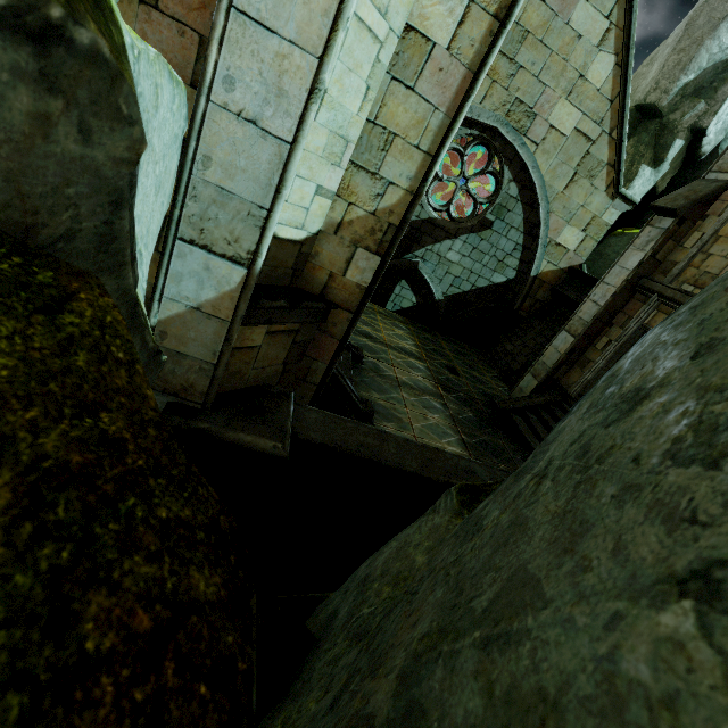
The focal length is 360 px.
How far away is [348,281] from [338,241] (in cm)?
52

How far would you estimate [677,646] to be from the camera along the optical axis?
0.43 meters

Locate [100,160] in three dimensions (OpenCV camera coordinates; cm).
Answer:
(-51, -39, 70)

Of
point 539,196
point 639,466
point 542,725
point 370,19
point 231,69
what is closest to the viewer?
point 542,725

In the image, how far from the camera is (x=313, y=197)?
158 inches

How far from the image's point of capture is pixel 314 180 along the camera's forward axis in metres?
3.87

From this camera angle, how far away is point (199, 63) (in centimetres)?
296

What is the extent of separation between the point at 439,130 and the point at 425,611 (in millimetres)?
4421

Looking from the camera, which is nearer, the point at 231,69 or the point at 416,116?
the point at 231,69

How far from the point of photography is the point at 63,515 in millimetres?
436

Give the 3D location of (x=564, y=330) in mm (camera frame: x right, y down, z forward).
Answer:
(6110, -1021, 11078)

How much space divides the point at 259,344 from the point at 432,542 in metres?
3.20

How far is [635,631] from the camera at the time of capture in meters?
0.48

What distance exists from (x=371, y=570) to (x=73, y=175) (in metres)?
2.34

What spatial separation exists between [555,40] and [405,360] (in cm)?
1011

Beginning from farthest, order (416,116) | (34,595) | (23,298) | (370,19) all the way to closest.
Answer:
(416,116), (370,19), (23,298), (34,595)

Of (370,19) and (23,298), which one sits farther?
(370,19)

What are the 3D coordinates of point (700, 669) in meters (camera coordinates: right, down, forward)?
(0.37, 0.34, 0.40)

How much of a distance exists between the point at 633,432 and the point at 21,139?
51.1 inches

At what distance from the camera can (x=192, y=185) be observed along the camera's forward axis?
2.94 metres

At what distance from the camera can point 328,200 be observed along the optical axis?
4184 mm

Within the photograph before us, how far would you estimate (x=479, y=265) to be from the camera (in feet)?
44.9

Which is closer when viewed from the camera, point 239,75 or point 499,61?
point 239,75
